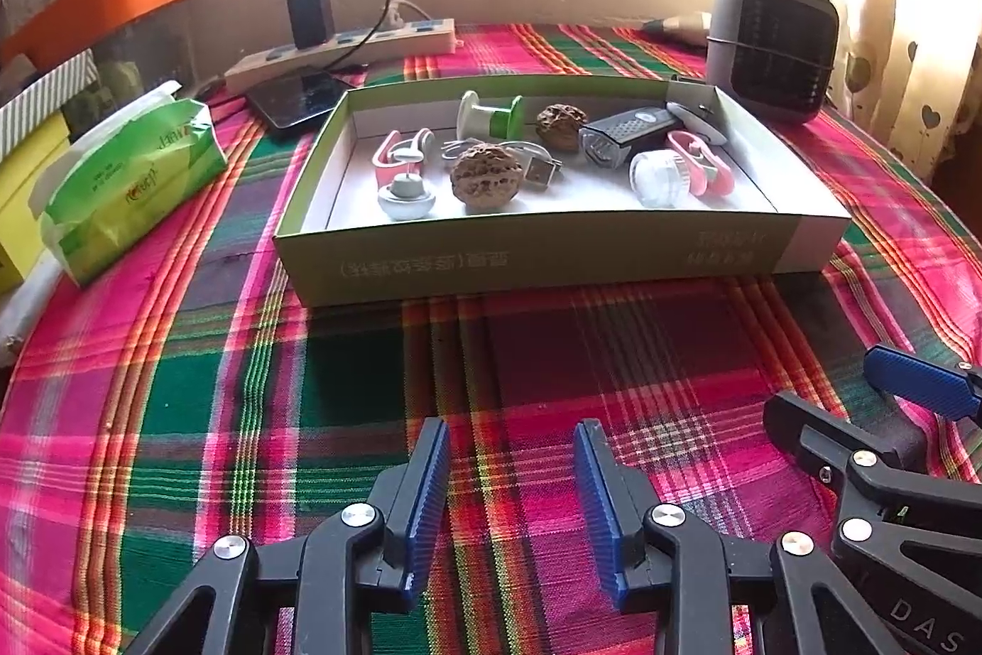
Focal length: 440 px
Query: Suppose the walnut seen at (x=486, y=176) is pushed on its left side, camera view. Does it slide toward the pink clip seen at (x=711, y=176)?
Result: yes
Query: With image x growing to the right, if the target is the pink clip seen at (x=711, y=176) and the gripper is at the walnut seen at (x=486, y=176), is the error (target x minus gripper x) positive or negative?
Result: positive
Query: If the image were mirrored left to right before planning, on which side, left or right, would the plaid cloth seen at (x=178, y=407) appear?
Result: right
